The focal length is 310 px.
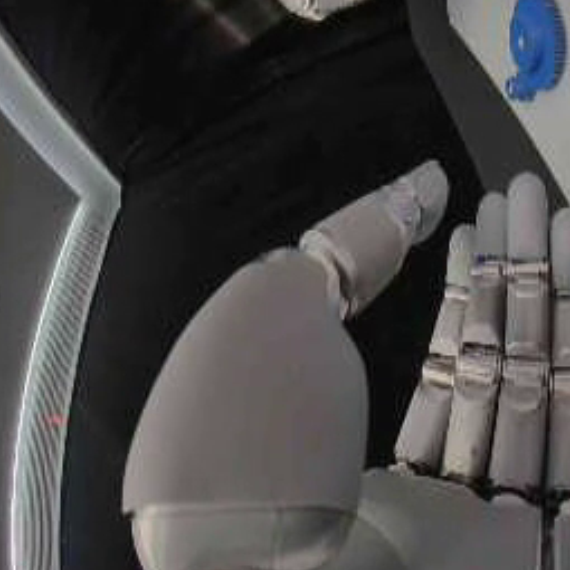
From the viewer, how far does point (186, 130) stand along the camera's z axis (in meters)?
1.84

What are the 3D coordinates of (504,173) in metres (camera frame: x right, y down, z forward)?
(0.282, -0.126, 0.322)

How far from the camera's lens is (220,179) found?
1444 mm

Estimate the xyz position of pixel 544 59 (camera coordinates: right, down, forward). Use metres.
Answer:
(0.161, -0.128, 0.130)

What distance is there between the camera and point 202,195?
147.3cm

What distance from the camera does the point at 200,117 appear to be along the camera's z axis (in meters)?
1.76

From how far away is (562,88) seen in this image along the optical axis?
133mm

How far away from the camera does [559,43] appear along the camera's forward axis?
0.11 metres

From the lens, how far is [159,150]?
1.93 metres

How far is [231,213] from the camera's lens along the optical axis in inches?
50.85

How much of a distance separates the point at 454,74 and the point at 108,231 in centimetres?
190.9

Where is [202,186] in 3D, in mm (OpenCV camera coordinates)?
(-423, -385, 1510)

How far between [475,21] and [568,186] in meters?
0.21

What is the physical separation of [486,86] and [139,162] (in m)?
2.16

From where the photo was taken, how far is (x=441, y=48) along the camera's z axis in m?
0.45
